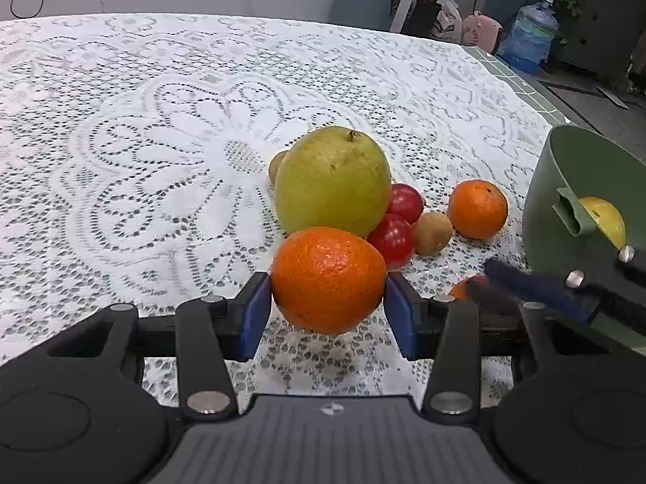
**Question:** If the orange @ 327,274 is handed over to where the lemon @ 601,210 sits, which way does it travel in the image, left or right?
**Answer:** right

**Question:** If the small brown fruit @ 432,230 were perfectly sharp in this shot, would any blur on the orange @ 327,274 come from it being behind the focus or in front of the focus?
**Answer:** in front of the focus

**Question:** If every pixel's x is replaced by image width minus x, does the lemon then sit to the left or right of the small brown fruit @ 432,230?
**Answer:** left

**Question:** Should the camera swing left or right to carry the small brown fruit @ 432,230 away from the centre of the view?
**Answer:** left

